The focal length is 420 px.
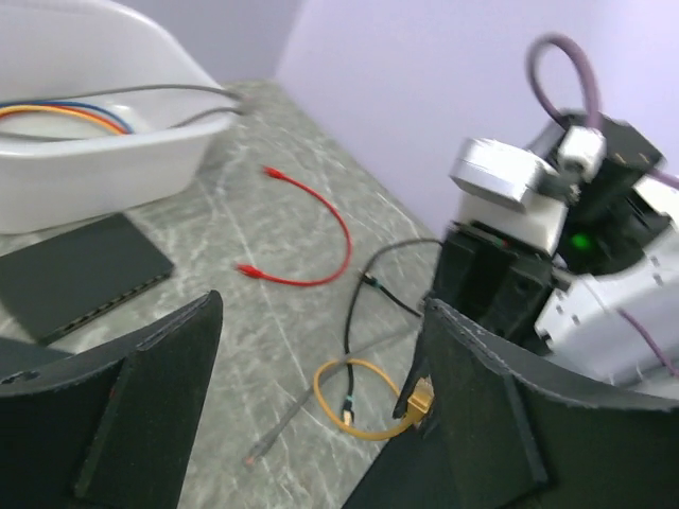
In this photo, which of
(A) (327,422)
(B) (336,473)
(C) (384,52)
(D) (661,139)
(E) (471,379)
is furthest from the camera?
(C) (384,52)

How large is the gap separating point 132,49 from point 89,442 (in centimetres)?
68.7

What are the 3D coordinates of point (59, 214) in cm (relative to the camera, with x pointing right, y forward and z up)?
(-31.6, 46.7, 4.8)

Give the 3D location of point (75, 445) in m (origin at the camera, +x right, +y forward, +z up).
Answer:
(-0.043, 0.067, -0.031)

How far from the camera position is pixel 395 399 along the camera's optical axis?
1.838 ft

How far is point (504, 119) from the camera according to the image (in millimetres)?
750

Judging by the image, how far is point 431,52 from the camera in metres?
0.780

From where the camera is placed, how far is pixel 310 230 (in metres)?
0.700

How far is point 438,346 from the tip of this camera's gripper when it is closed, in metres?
0.044

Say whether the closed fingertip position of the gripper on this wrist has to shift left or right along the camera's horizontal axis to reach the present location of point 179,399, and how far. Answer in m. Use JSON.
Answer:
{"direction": "left", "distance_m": 0.036}

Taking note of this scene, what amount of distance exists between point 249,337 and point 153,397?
1.416ft

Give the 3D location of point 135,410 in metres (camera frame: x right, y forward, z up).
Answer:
(-0.043, 0.086, -0.032)

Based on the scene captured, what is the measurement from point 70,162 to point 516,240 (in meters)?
0.404

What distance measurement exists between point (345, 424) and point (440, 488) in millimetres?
142

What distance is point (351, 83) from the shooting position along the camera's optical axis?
89.6 centimetres

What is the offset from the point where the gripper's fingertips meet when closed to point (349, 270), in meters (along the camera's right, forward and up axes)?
(0.025, 0.532, -0.005)

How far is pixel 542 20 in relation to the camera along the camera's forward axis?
0.664m

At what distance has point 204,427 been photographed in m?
0.424

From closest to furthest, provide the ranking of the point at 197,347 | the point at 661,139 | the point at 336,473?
the point at 197,347, the point at 336,473, the point at 661,139

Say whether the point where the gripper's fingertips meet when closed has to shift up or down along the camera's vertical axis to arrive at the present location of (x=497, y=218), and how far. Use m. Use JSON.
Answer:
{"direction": "up", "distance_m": 0.041}

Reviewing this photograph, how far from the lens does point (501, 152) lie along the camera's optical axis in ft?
0.691

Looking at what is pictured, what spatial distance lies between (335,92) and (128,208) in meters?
0.555

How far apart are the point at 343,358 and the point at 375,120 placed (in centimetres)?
55.1

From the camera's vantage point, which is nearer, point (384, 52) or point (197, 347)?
point (197, 347)

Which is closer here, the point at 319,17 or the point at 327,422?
the point at 327,422

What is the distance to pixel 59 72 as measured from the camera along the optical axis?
583 mm

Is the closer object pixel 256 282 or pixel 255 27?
pixel 256 282
